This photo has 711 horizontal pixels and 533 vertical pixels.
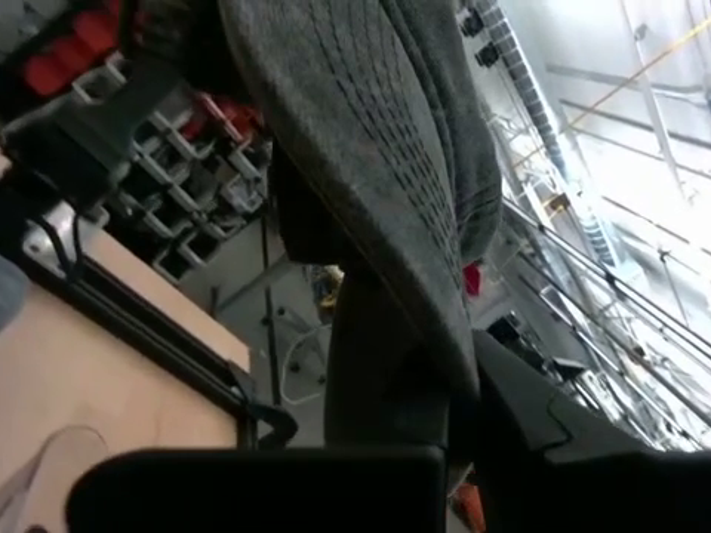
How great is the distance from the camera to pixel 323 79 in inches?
3.22

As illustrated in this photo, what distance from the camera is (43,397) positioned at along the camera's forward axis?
0.45 metres

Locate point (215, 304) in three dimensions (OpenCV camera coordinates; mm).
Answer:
(-731, 201, 2609)

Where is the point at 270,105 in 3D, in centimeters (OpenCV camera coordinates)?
(-1.3, -2.5, 7.6)

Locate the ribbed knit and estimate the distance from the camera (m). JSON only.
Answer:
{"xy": [372, 163], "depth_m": 0.082}

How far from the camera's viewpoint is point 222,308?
2.65 m

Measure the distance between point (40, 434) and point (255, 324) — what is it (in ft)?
8.71

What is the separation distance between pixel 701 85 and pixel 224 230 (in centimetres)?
297.4

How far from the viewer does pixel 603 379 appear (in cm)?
482.3

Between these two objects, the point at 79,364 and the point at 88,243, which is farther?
the point at 88,243

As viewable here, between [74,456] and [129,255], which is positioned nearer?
[74,456]

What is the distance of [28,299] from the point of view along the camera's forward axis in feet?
1.68

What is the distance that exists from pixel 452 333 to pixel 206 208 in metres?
2.16

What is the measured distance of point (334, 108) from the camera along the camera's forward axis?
8.1 centimetres

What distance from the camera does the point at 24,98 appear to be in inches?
85.79

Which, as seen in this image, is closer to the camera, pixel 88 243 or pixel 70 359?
pixel 70 359

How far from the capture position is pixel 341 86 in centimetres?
8.4

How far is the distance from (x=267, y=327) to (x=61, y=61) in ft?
5.74
